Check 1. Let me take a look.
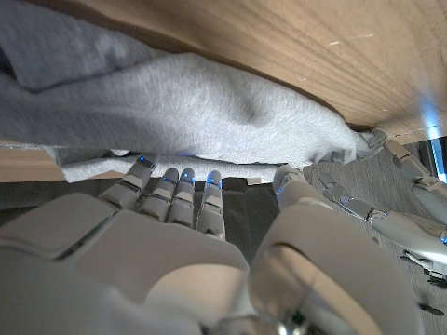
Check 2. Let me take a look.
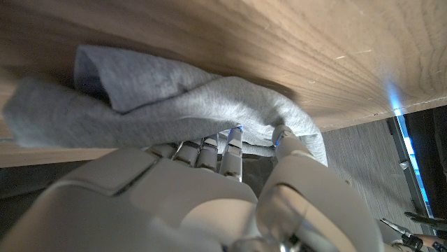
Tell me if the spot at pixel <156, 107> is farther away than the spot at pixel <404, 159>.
no
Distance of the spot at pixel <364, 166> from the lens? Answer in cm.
147.0 centimetres
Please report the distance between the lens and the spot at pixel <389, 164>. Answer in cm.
134.9 centimetres
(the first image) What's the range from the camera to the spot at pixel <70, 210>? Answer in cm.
6.2 centimetres
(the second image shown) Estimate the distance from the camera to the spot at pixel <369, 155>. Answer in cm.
144.5 centimetres
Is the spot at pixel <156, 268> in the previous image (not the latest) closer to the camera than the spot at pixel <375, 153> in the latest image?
yes
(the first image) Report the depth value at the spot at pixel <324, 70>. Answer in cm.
15.5 centimetres
